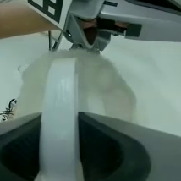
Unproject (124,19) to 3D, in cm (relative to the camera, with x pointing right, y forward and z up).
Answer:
(3.4, 10.6, 6.3)

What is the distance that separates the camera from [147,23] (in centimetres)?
10.6

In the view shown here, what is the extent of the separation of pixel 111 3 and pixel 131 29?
0.033 m

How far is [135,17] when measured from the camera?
0.103 metres

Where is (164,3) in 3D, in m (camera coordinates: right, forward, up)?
(0.088, 0.114, 0.088)

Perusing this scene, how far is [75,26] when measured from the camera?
118mm

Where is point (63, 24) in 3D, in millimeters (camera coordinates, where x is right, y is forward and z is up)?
(-27, 120, 68)

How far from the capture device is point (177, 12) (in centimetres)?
10.3

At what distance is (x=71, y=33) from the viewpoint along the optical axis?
0.428 feet

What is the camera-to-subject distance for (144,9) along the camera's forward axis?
0.340 ft

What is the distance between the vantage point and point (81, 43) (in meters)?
0.140

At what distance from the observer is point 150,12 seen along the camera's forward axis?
0.337ft

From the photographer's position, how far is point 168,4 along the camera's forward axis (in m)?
0.112
